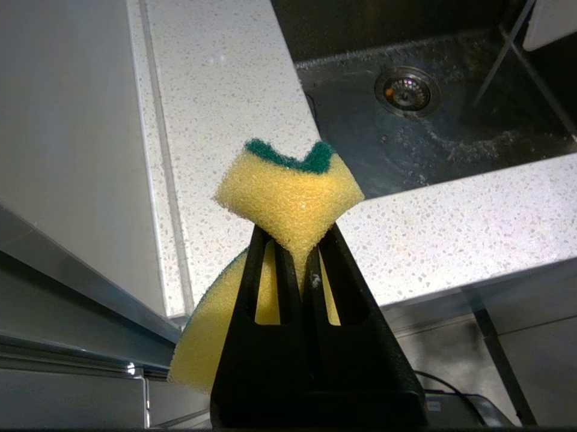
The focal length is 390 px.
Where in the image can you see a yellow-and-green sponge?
(288, 191)

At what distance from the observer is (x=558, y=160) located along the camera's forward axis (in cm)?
39.7

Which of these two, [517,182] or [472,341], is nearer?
[517,182]

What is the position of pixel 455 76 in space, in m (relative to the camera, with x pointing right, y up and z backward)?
(0.309, 0.259, -0.743)

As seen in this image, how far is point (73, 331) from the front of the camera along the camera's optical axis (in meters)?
0.202

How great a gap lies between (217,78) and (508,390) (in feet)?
3.789

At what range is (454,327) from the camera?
1184mm

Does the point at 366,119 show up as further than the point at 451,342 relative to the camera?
No

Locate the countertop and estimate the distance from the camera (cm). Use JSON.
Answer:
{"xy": [478, 216], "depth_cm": 36.7}

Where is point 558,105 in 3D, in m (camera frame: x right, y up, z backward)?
(0.455, 0.187, -0.685)

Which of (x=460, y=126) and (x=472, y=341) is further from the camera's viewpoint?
(x=472, y=341)

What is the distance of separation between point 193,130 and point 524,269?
332 mm

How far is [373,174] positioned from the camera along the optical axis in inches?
25.36

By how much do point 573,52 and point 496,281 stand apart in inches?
19.88

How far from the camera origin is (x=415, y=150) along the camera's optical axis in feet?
2.187

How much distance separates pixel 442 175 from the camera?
647 mm

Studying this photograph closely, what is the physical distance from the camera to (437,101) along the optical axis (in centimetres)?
71.3

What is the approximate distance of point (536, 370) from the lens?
0.962 meters

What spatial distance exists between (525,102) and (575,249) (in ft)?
1.488
